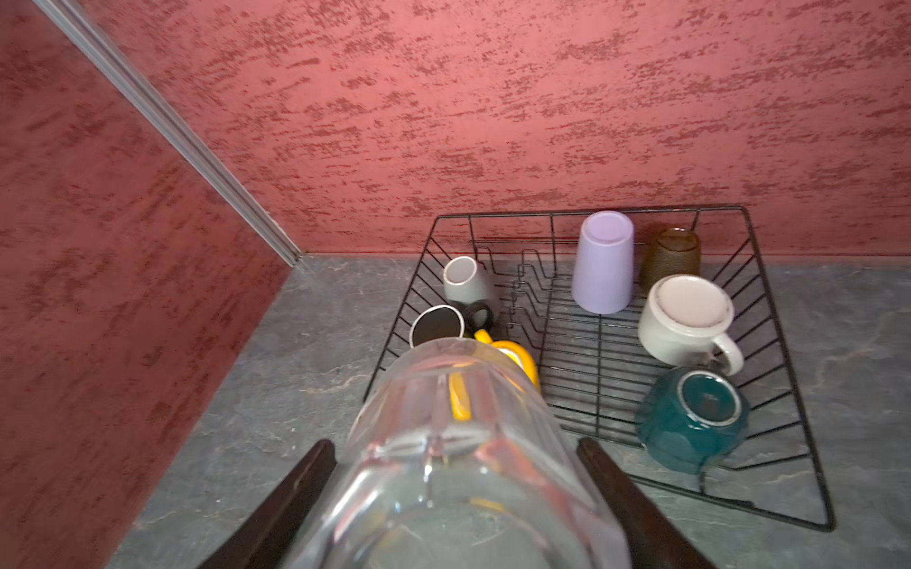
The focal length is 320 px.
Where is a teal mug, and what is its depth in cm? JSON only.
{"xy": [694, 409], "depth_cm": 28.7}
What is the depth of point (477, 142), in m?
0.486
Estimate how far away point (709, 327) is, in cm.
35.3
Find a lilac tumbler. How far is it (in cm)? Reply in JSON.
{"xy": [602, 273], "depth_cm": 42.9}
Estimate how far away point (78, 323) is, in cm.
52.3
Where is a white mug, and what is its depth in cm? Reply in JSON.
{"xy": [688, 315], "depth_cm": 36.6}
